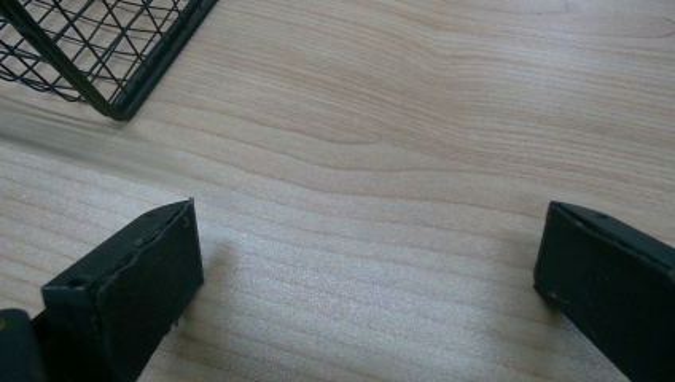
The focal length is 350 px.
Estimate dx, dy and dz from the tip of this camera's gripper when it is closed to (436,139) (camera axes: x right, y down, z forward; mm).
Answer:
(25, -24, 5)

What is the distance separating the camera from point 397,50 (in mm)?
136

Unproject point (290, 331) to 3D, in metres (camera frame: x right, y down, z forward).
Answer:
(-0.012, 0.037, 0.091)

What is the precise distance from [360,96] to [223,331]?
0.289ft

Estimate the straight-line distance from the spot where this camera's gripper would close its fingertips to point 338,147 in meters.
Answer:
0.023

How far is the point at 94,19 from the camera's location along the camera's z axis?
5.71 inches

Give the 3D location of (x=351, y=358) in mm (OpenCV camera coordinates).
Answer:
(4, 43, 88)

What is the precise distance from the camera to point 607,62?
132mm

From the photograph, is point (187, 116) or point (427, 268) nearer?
point (427, 268)

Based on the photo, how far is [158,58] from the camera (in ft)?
0.429

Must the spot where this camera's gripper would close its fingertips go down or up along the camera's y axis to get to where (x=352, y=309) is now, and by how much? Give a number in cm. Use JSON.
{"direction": "down", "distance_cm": 2.5}

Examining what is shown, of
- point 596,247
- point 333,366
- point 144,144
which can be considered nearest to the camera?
point 596,247

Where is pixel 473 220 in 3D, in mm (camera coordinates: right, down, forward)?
(41, 9, 104)

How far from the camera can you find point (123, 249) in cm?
6.0

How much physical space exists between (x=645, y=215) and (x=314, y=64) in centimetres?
12.0

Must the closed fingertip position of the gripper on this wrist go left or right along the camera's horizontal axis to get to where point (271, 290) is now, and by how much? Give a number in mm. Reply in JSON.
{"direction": "left", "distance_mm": 27}

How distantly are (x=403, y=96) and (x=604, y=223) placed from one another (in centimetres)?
7.6

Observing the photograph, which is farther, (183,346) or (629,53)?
(629,53)

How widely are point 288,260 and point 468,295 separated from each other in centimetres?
5.1

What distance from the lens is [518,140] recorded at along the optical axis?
0.117m

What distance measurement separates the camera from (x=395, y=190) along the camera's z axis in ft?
0.358

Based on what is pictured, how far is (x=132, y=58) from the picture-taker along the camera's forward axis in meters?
0.135

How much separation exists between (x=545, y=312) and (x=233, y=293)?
85mm

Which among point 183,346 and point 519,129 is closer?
point 183,346

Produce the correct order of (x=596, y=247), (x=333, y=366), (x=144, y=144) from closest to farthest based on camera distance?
(x=596, y=247) < (x=333, y=366) < (x=144, y=144)

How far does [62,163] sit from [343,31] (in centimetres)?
11.2

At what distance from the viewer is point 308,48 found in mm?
136
